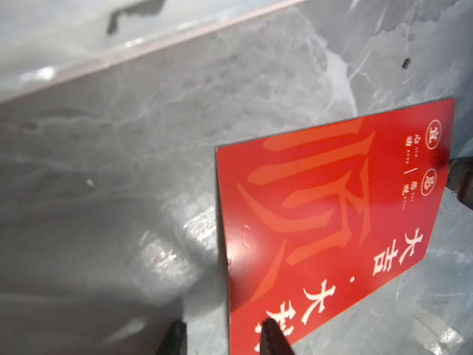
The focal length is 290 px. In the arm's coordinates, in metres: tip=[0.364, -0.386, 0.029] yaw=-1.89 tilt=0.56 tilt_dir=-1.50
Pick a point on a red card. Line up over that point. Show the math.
Red card: pixel (332, 192)
Where the gripper would land: (213, 316)
Gap right in the image: about 0.055 m
Gap up in the image: about 0.035 m
Image right, in the arm's axes = (cos(yaw), sin(yaw)) = (cos(-1.89), sin(-1.89)) = (-0.314, -0.949)
Image up, in the arm's axes = (-sin(yaw), cos(yaw)) = (0.949, -0.314)
Move = gap right * image right + gap up * image up = 0.055 * (-0.314, -0.949) + 0.035 * (0.949, -0.314) = (0.016, -0.063) m
Target = tip + move = (0.364, -0.386) + (0.016, -0.063) = (0.380, -0.449) m
Distance to move = sqrt(0.016^2 + (-0.063)^2) = 0.065 m
Lined up before moving (within 0.02 m)? 0.065 >= 0.02, so no
